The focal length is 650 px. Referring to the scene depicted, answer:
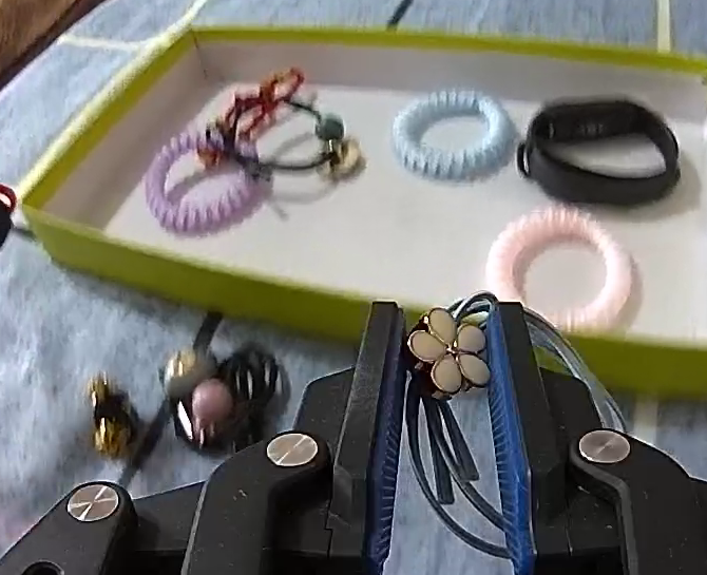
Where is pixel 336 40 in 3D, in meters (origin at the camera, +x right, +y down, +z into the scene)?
(-0.010, -0.121, 0.304)

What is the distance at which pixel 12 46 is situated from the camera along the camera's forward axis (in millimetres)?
613

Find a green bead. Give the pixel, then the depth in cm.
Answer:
(330, 125), 28.2 cm

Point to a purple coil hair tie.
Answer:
(210,184)

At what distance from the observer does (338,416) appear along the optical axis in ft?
0.30

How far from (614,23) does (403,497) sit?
274 millimetres

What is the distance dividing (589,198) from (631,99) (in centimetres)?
6.7

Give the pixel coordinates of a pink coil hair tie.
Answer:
(558, 266)

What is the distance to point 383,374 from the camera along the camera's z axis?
0.318 feet

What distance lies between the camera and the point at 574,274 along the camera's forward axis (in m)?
0.22

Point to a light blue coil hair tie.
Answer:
[453, 134]

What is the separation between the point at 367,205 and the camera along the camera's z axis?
0.859ft

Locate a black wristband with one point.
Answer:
[600,139]

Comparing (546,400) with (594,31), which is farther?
(594,31)

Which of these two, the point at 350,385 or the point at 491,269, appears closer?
the point at 350,385

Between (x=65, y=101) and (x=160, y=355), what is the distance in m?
0.22

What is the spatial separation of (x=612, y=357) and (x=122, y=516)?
0.474 ft

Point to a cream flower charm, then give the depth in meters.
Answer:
(447, 352), 0.115 meters

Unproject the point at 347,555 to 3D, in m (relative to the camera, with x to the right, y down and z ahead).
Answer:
(-0.001, 0.030, 0.069)

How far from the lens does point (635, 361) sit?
173mm

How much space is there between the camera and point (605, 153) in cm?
25.5

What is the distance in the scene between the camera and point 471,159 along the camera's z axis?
0.26 m

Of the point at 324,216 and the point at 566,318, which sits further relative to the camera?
the point at 324,216
